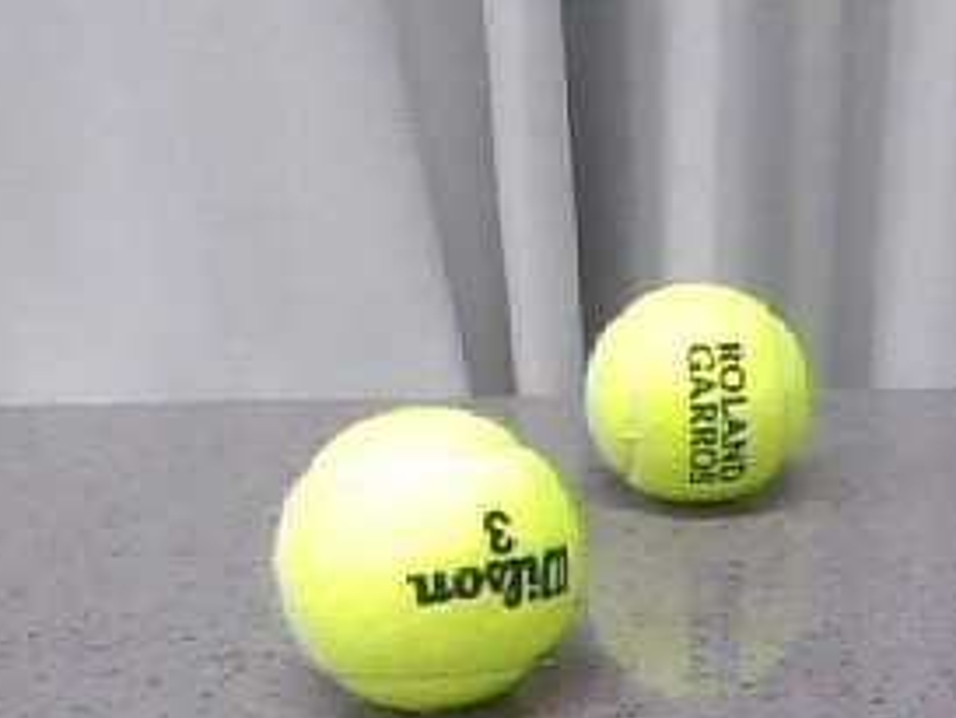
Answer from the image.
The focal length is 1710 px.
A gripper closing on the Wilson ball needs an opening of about 7 cm.
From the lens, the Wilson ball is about 36 cm away.
